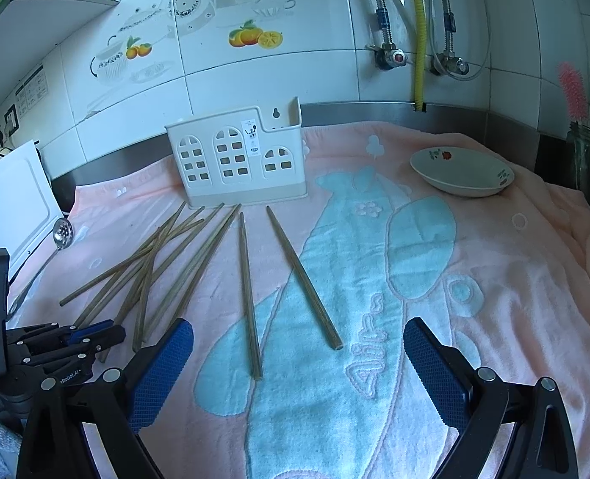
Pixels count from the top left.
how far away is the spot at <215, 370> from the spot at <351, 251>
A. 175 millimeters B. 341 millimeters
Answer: A. 175 millimeters
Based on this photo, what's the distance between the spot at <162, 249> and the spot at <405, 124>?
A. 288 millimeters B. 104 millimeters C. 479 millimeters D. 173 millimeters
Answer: C. 479 millimeters
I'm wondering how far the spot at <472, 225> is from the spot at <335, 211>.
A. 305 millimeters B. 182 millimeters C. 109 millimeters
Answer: B. 182 millimeters
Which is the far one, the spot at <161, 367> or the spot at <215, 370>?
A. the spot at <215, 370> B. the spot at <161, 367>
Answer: A. the spot at <215, 370>
